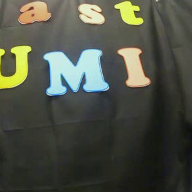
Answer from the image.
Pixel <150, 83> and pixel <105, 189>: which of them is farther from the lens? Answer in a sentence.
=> When pixel <150, 83> and pixel <105, 189> are compared by camera distance, the farther is pixel <150, 83>.
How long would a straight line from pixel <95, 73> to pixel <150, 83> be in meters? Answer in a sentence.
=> A string stretched from pixel <95, 73> to pixel <150, 83> would measure 0.354 m.
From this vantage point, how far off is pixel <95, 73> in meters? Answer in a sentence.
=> Along the camera's viewing axis, pixel <95, 73> is 1.213 m out.
